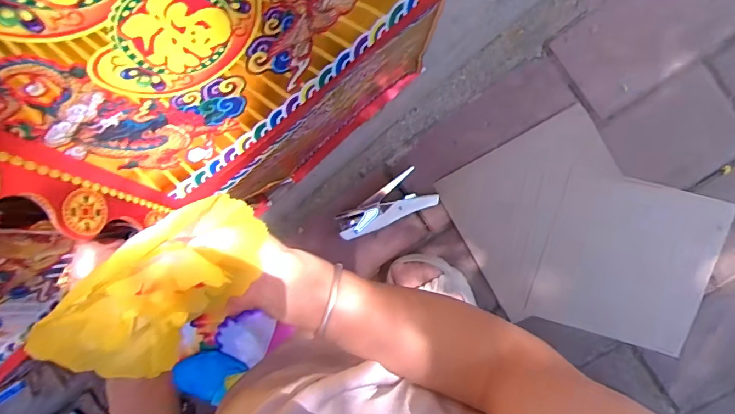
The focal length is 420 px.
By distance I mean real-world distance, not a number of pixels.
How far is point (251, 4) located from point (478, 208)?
0.51m

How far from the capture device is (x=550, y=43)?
0.62 m

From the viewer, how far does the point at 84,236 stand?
0.26 meters

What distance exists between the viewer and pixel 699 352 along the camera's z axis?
25.07 inches

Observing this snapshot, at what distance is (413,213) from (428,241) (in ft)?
0.20

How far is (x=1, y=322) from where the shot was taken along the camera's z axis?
335mm

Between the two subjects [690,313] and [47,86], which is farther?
[690,313]

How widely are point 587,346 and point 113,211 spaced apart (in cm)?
67.8

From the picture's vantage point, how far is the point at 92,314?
0.27 m

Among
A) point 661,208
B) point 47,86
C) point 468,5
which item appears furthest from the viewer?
point 661,208

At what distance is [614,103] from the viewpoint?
2.015 ft

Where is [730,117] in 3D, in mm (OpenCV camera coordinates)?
(518, -127, 595)

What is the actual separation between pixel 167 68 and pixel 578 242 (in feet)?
2.01

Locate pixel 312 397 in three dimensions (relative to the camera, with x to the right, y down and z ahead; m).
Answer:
(-0.038, 0.134, 0.293)

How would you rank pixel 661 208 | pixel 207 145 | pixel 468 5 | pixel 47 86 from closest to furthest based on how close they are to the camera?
1. pixel 47 86
2. pixel 207 145
3. pixel 468 5
4. pixel 661 208

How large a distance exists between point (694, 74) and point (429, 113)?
1.230ft

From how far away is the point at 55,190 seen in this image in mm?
239

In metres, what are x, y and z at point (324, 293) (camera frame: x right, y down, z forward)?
(-0.035, 0.070, 0.336)

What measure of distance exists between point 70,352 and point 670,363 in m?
0.77

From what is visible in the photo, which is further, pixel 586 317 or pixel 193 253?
pixel 586 317

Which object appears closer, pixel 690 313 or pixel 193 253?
pixel 193 253

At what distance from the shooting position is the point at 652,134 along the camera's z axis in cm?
61.0

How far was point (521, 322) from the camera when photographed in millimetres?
665
